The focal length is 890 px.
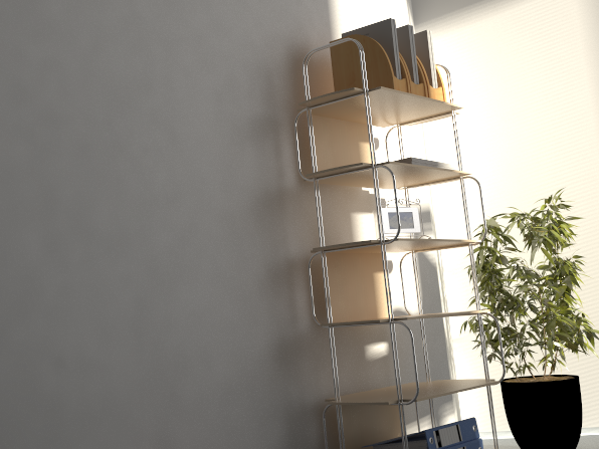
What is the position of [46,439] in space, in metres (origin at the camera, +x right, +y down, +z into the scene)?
(-0.63, 0.54, 2.23)

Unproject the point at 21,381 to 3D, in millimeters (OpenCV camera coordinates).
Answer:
(-689, 390, 2189)

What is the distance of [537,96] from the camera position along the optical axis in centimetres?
463

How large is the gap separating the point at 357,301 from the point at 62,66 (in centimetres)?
140

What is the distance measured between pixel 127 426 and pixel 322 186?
1.24m

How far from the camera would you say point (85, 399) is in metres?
2.34

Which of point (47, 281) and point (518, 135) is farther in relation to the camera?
point (518, 135)

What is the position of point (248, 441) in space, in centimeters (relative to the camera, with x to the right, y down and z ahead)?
(-16, 67, 281)

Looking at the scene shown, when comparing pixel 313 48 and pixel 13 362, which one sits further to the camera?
pixel 313 48

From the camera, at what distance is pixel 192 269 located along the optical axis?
271 cm

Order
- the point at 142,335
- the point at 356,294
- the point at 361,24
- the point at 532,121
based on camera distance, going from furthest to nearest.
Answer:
the point at 532,121
the point at 361,24
the point at 356,294
the point at 142,335

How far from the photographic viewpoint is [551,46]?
4.64 meters

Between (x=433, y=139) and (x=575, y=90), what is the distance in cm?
73

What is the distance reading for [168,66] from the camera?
2746 millimetres

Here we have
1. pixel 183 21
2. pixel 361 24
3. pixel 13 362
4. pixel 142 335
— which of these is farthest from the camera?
pixel 361 24

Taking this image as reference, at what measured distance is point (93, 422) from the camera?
235 centimetres

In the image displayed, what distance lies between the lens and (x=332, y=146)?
3.27m

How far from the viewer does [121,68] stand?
8.49 feet

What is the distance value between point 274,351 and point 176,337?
1.47 feet

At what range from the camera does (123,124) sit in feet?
8.42

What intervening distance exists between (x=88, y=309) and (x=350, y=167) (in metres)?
0.98

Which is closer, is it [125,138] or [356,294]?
[125,138]

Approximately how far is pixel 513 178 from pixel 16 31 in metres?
2.97
